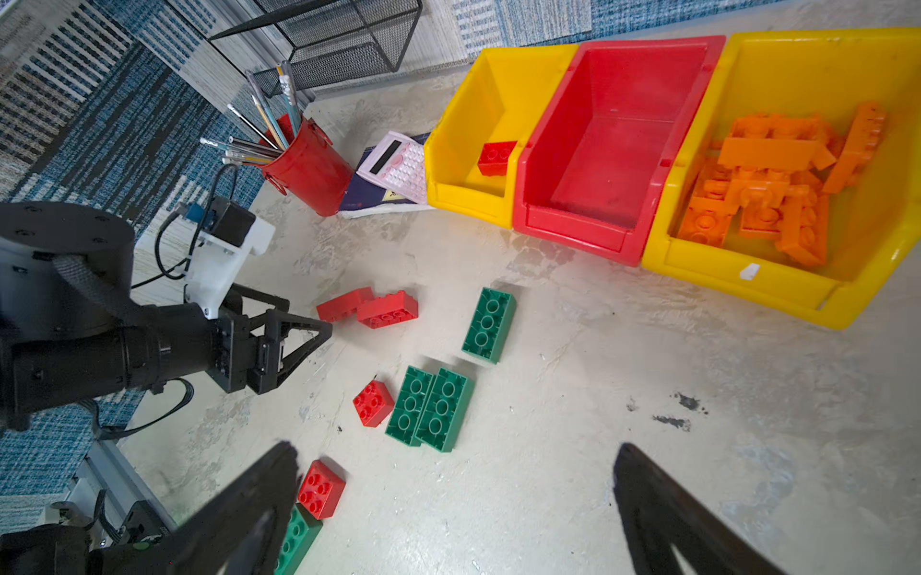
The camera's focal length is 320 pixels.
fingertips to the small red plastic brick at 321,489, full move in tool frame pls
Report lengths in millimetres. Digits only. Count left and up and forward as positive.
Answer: [131, -230, 141]
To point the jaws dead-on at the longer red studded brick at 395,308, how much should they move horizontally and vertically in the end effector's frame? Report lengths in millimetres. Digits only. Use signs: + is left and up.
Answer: [62, -95]
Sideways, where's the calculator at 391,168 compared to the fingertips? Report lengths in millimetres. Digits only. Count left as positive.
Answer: 85
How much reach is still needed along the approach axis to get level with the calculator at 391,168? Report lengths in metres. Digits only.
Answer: 0.418
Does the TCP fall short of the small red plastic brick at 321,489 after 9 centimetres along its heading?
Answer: yes
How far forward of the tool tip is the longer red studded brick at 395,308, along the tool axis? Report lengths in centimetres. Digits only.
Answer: 24.5
